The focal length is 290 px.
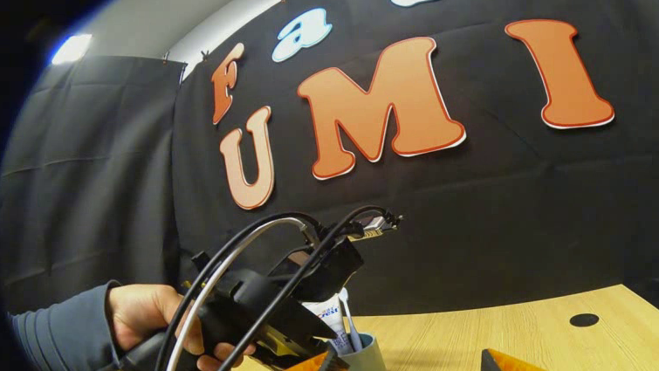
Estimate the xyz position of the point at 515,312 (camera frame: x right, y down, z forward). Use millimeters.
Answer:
(319, 246, 364)

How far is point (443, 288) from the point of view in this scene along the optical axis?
1.582 feet

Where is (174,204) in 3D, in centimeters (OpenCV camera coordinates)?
(-60.2, 4.7, 95.3)

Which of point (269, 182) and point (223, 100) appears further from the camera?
point (223, 100)

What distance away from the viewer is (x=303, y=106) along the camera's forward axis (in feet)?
2.17

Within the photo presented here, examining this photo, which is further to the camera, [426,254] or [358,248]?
[358,248]

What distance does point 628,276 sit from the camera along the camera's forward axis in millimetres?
262

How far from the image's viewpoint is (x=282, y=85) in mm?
716

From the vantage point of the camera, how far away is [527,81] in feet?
1.26

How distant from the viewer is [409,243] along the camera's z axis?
0.52m

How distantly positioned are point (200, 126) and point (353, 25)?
65.7 cm

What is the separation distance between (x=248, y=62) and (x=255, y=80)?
12.1 cm

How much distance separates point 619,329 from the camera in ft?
0.54

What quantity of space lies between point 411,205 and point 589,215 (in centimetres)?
33.9

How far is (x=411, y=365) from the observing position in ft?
0.98

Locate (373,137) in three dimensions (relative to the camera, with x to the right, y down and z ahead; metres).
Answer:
(0.082, -0.110, 0.551)

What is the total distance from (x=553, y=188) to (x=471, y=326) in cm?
31.2

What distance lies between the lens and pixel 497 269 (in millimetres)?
421

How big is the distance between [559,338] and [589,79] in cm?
50.9

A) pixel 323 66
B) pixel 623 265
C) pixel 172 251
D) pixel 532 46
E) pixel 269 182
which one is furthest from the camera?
pixel 172 251

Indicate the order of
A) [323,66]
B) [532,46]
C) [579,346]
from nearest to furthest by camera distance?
[579,346]
[532,46]
[323,66]

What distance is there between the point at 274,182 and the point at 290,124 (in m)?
0.17
